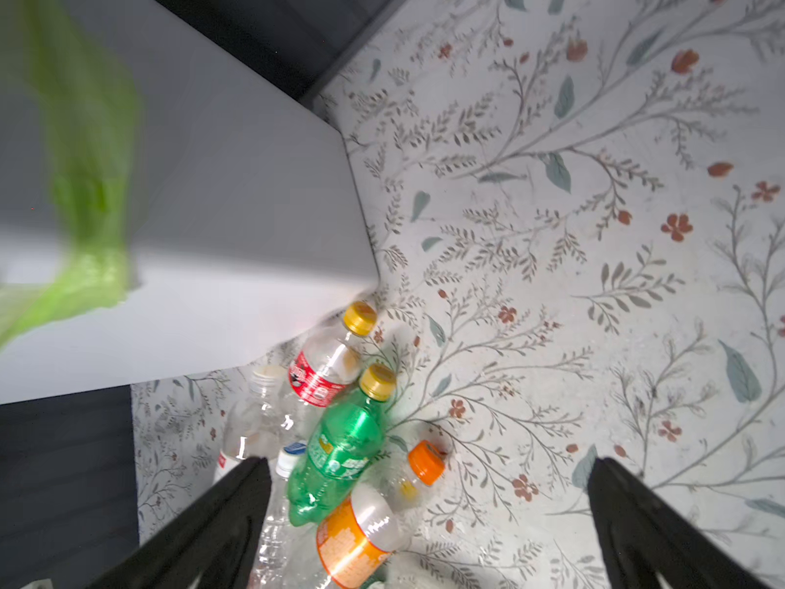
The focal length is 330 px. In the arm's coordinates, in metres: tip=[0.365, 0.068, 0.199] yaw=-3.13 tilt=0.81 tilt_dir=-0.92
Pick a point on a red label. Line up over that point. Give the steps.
Red label: at (314, 389)
Where the gripper would land: (556, 391)
Offset right in the image ≈ -0.204 m
Offset up in the image ≈ -0.006 m
Image right, in the arm's axes = (cos(yaw), sin(yaw)) = (cos(-3.13), sin(-3.13)) = (-1.000, -0.012)
Image up, in the arm's axes = (-sin(yaw), cos(yaw)) = (0.012, -1.000)
Move = offset right × image right + offset up × image up = -0.204 × (-1.000, -0.012) + (-0.006) × (0.012, -1.000) = (0.204, 0.008) m
New position = tip + move = (0.365, 0.068) + (0.204, 0.008) = (0.569, 0.076) m
Distance to move = √(0.204² + 0.008²) = 0.204 m
Lined up before the move (within 0.02 m)? 0.204 ≥ 0.02, so no
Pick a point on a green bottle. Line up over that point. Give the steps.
Green bottle: at (347, 440)
Where the gripper would land: (556, 391)
Offset right in the image ≈ -0.164 m
Offset up in the image ≈ -0.043 m
Image right, in the arm's axes = (cos(yaw), sin(yaw)) = (cos(-3.13), sin(-3.13)) = (-1.000, -0.012)
Image up, in the arm's axes = (-sin(yaw), cos(yaw)) = (0.012, -1.000)
Move = offset right × image right + offset up × image up = -0.164 × (-1.000, -0.012) + (-0.043) × (0.012, -1.000) = (0.163, 0.045) m
New position = tip + move = (0.365, 0.068) + (0.163, 0.045) = (0.528, 0.113) m
Distance to move = √(0.163² + 0.045²) = 0.169 m
Lined up before the move (within 0.02 m)? 0.169 ≥ 0.02, so no
